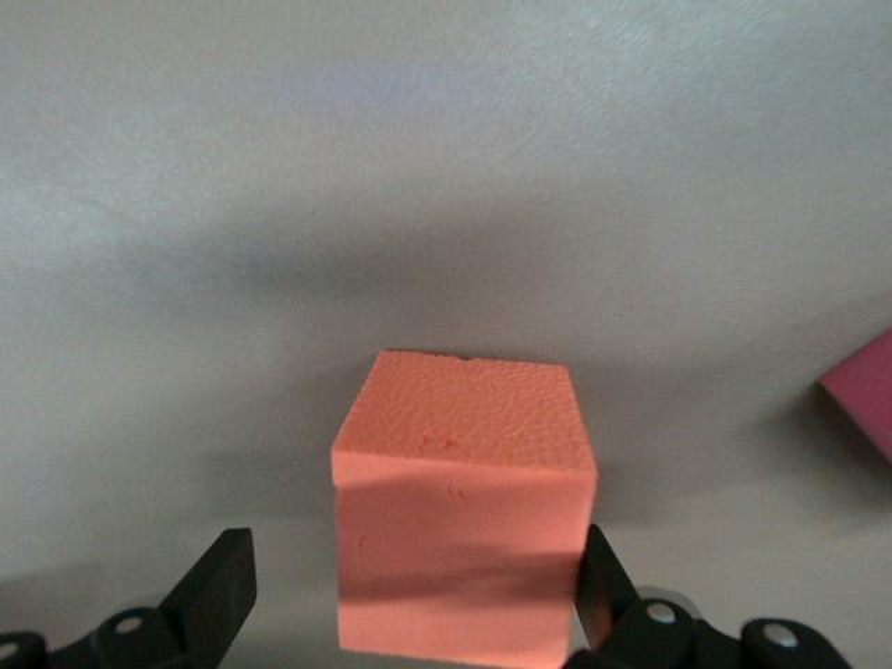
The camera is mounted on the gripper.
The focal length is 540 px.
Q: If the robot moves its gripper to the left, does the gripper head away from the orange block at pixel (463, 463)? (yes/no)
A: yes
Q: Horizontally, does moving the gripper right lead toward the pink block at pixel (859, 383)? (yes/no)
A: yes
